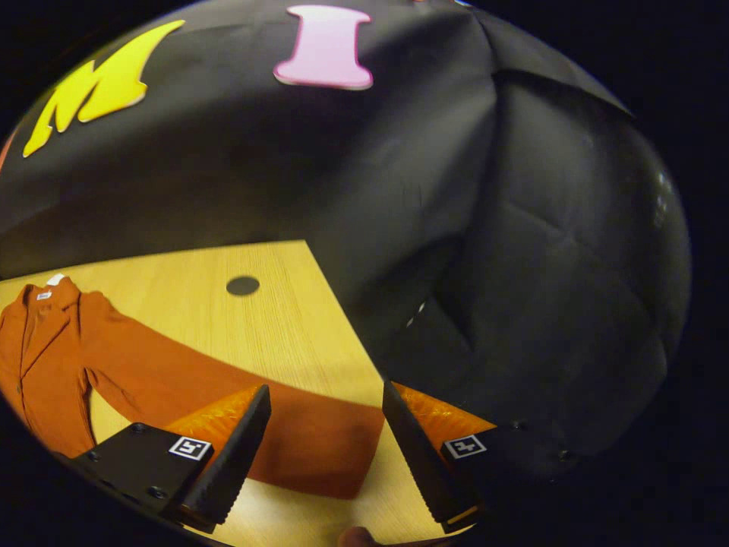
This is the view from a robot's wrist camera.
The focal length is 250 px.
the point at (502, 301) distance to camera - 20 in
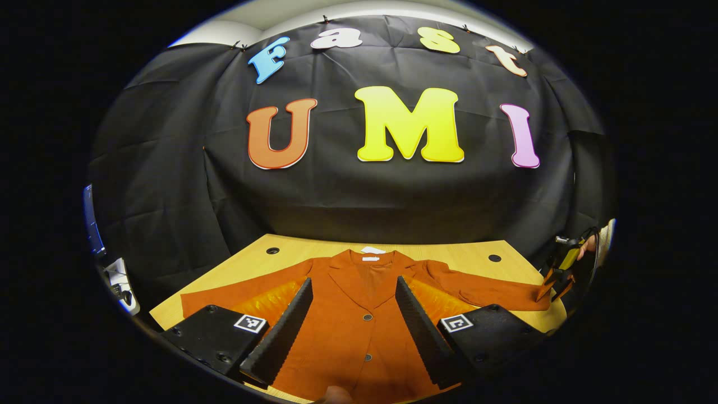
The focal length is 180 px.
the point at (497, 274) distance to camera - 15 in
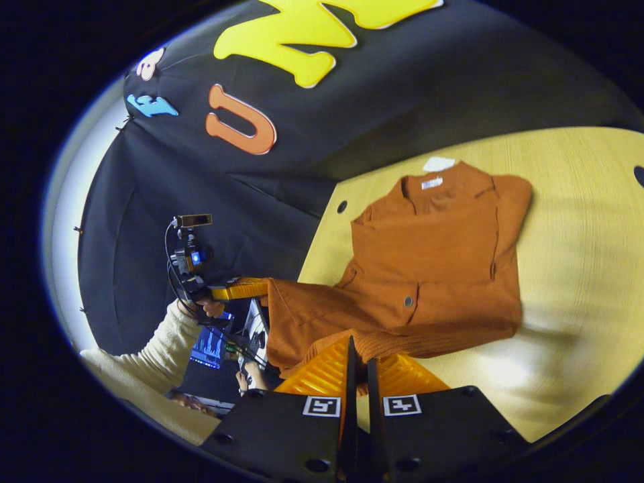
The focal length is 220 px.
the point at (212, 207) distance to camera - 39 in
